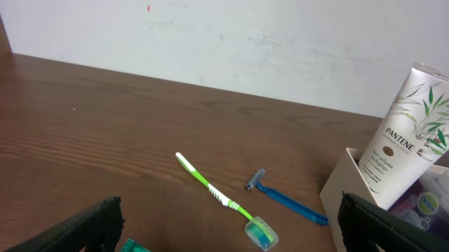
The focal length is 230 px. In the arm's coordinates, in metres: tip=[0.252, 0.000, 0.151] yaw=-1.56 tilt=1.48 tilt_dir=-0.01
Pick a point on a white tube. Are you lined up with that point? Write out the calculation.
White tube: pixel (409, 143)
Spot straight below the gripper: below the picture
Offset right in the picture ≈ 0.192 m
Offset up in the picture ≈ 0.121 m
Picture right, in the arm's axes = (cos(yaw), sin(yaw)) = (cos(-1.56), sin(-1.56)) = (0.011, -1.000)
Picture up, in the arm's axes = (-sin(yaw), cos(yaw)) = (1.000, 0.011)
Move = offset right * picture right + offset up * picture up = 0.192 * (0.011, -1.000) + 0.121 * (1.000, 0.011) = (0.123, -0.191) m
Goal = tip + move = (0.252, 0.000) + (0.123, -0.191) = (0.375, -0.191) m
Distance to move = sqrt(0.123^2 + (-0.191)^2) = 0.227 m
Lined up (within 0.02 m)? 0.227 >= 0.02, so no
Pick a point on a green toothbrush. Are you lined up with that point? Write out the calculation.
Green toothbrush: pixel (264, 237)
Spot straight below the gripper: below the picture
Offset right in the picture ≈ 0.075 m
Offset up in the picture ≈ 0.089 m
Picture right, in the arm's axes = (cos(yaw), sin(yaw)) = (cos(-1.56), sin(-1.56)) = (0.011, -1.000)
Picture up, in the arm's axes = (-sin(yaw), cos(yaw)) = (1.000, 0.011)
Move = offset right * picture right + offset up * picture up = 0.075 * (0.011, -1.000) + 0.089 * (1.000, 0.011) = (0.090, -0.074) m
Goal = tip + move = (0.252, 0.000) + (0.090, -0.074) = (0.342, -0.074) m
Distance to move = sqrt(0.090^2 + (-0.074)^2) = 0.117 m
Lined up (within 0.02 m)? 0.117 >= 0.02, so no
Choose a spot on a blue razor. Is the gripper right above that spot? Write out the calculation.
Blue razor: pixel (293, 205)
Spot straight below the gripper: below the picture
Offset right in the picture ≈ 0.128 m
Offset up in the picture ≈ 0.148 m
Picture right, in the arm's axes = (cos(yaw), sin(yaw)) = (cos(-1.56), sin(-1.56)) = (0.011, -1.000)
Picture up, in the arm's axes = (-sin(yaw), cos(yaw)) = (1.000, 0.011)
Move = offset right * picture right + offset up * picture up = 0.128 * (0.011, -1.000) + 0.148 * (1.000, 0.011) = (0.149, -0.126) m
Goal = tip + move = (0.252, 0.000) + (0.149, -0.126) = (0.401, -0.126) m
Distance to move = sqrt(0.149^2 + (-0.126)^2) = 0.195 m
Lined up (within 0.02 m)? 0.195 >= 0.02, so no
